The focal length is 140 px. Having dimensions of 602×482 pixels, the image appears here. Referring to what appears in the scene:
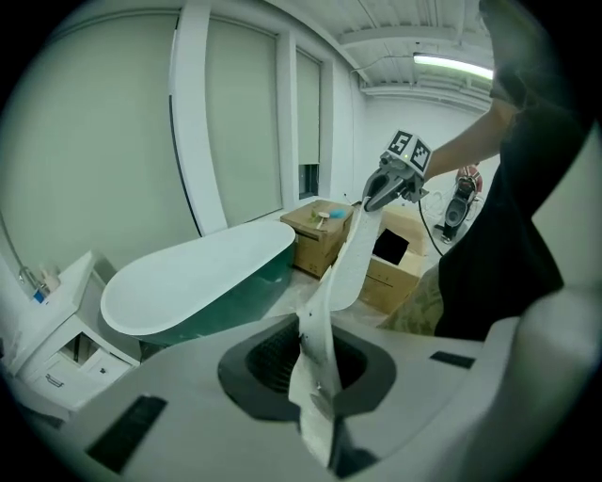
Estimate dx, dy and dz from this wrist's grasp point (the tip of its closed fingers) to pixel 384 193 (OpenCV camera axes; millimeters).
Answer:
(174, -160, 168)

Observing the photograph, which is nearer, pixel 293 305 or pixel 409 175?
pixel 409 175

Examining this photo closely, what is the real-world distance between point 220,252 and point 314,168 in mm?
2134

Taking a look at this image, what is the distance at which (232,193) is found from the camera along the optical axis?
4.124 ft

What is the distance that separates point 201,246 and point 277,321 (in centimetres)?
116.4

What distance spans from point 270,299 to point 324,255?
22.37 inches

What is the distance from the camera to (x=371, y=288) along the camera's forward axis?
1038mm

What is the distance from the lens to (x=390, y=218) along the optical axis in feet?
3.92

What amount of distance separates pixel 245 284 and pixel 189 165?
91.4 cm

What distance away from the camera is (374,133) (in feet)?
8.69

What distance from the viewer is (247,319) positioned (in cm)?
82.4

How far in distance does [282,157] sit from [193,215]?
1.14 metres

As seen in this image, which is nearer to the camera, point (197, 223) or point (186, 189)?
point (186, 189)

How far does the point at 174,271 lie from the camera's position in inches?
30.34

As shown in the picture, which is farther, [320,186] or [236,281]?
[320,186]

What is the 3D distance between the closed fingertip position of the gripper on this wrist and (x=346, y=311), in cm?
116.8

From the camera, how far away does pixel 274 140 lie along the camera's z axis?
4.517ft

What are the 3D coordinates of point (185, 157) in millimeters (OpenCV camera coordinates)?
(-797, -582, 730)

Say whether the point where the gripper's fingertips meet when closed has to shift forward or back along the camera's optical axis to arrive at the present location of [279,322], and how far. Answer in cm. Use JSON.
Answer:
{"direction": "back", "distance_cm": 2.0}

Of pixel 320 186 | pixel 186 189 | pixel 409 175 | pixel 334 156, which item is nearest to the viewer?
pixel 409 175

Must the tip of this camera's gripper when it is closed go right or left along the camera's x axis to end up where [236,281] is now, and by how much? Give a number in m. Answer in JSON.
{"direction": "left", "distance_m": 0.307}

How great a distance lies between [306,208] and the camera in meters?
1.53

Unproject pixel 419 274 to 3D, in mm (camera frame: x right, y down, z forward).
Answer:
(805, 221, 788)

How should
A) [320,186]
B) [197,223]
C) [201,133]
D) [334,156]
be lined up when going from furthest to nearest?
[320,186]
[334,156]
[197,223]
[201,133]

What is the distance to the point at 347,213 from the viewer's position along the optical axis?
4.792ft

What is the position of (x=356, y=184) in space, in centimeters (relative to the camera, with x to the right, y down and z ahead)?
(136.2, -142.6, 321.8)

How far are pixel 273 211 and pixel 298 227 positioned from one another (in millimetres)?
689
